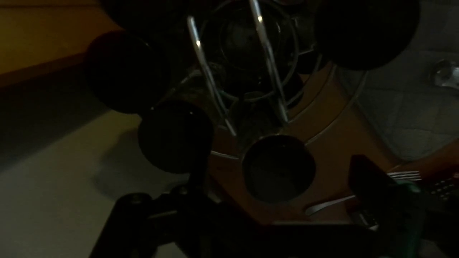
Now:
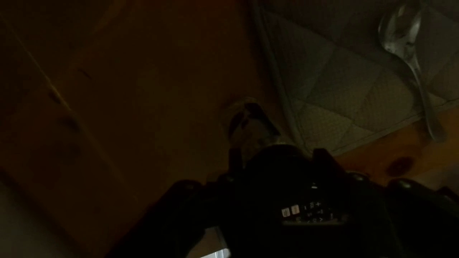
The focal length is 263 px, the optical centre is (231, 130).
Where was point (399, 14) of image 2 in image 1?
[441, 67]
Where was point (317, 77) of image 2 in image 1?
[396, 112]
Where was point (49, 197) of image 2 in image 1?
[250, 208]
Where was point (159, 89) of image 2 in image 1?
[302, 139]
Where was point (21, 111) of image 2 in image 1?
[237, 164]
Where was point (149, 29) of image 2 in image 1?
[293, 112]
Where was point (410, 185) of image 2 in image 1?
on the gripper
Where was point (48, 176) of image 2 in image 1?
[249, 196]
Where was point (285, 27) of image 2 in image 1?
[368, 92]
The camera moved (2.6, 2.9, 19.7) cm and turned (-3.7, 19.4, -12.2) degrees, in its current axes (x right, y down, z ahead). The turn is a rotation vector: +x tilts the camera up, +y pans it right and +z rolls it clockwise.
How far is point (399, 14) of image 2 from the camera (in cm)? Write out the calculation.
Match in image 1: (441, 67)
Lens distortion: small
With the camera's turn undone = (441, 67) rotated by (3.7, -19.4, 12.2) degrees = (333, 92)
Parallax in y = 92 − 14 = 78 px
Pixels from centre = 92 − 130 = -38 px
Depth = (focal length × move down − pixels from centre × move ahead) ÷ parallax = (263 × 2.9 − (-38) × 19.7) ÷ 78 = (762.7 − (-748.6)) ÷ 78 = 1511.3 ÷ 78 = 19.4 cm
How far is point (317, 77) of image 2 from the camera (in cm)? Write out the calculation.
Match in image 1: (396, 112)
Lens distortion: small
With the camera's turn undone = (396, 112) rotated by (3.7, -19.4, 12.2) degrees = (293, 120)
Parallax in y = 120 − 77 = 43 px
Pixels from centre = 120 − 130 = -10 px
Depth = (focal length × move down − pixels from centre × move ahead) ÷ parallax = (263 × 2.9 − (-10) × 19.7) ÷ 43 = (762.7 − (-197)) ÷ 43 = 959.7 ÷ 43 = 22.3 cm
